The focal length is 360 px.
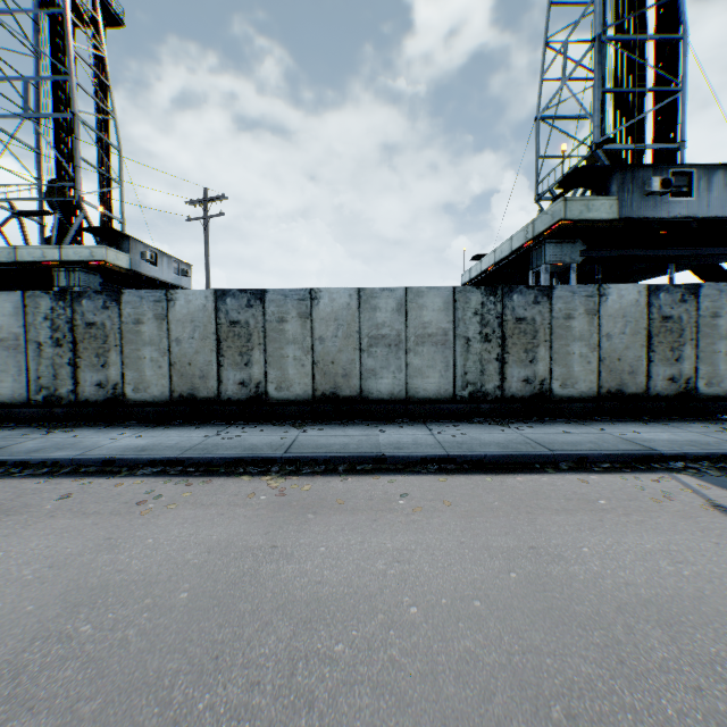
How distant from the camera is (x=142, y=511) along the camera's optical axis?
4.70m

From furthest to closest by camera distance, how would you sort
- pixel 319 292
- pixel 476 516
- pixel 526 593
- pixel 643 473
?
1. pixel 319 292
2. pixel 643 473
3. pixel 476 516
4. pixel 526 593

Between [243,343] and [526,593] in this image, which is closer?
[526,593]

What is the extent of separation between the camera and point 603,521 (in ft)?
14.1

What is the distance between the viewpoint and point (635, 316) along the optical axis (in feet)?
30.4

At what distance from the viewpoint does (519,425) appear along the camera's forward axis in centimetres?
870

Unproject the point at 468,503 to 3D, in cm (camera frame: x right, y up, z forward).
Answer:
(140, -186, 483)

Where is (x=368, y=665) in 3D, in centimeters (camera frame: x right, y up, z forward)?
(3, -198, 238)

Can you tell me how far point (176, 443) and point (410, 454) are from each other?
4.70 m

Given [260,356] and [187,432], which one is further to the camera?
[260,356]

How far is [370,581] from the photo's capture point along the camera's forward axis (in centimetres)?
325

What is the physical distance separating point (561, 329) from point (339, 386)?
588 cm

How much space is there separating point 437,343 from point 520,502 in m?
5.05

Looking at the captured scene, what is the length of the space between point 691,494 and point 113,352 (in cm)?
1202

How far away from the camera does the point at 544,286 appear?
924 cm

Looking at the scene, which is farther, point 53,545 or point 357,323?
point 357,323

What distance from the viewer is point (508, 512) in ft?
14.9

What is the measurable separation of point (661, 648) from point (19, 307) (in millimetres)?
13307

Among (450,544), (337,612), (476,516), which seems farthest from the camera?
(476,516)

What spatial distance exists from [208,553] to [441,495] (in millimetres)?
3016

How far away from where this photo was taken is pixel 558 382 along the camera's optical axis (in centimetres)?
934

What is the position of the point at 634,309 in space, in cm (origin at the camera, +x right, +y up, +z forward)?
(689, 137, 925)

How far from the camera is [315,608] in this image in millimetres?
2914
